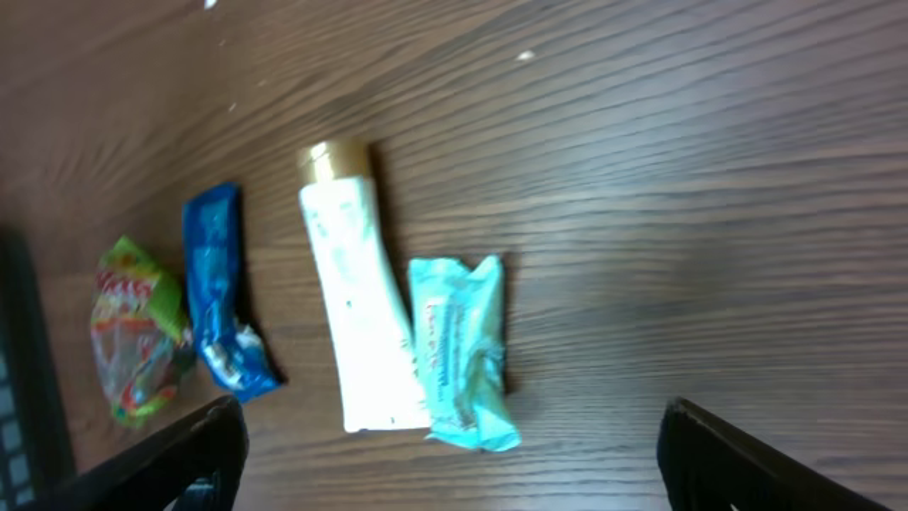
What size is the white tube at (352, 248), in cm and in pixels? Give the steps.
True size: about 21.2 cm
Endpoints: (331, 142), (388, 429)
Size in the image = sqrt((388 - 331)^2 + (429 - 142)^2) = 293 px
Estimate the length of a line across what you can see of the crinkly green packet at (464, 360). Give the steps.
True size: about 11.9 cm
Endpoints: (454, 260), (473, 447)
Size in the image = sqrt((473 - 454)^2 + (447 - 260)^2) = 188 px
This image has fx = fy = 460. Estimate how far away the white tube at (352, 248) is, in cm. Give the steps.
Depth = focal length * true size / size in the image = 460 * 21.2 / 293 = 33.3 cm
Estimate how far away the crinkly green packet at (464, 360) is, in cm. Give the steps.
Depth = focal length * true size / size in the image = 460 * 11.9 / 188 = 29.1 cm
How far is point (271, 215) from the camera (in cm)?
37.9
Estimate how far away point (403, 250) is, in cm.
33.6
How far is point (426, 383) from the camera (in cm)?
30.4
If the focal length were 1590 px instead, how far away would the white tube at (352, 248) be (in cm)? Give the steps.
Depth = focal length * true size / size in the image = 1590 * 21.2 / 293 = 115.0 cm
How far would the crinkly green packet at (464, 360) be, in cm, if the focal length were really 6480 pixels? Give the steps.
Depth = focal length * true size / size in the image = 6480 * 11.9 / 188 = 410.2 cm
